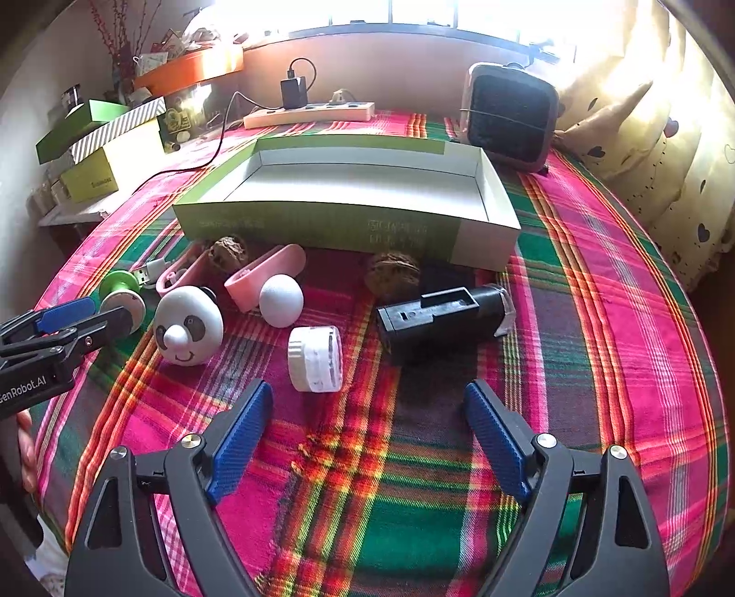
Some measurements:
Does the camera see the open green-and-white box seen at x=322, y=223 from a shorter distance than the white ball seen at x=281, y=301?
No.
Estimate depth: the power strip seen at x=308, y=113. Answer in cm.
Around 41.8 cm.
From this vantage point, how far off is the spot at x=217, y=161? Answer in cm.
Around 31.7 cm.
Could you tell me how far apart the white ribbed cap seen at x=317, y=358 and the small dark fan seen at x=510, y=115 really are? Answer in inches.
Around 13.0 in.
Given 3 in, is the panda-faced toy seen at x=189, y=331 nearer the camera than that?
No.
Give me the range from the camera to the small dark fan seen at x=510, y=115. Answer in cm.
Around 23.7 cm.
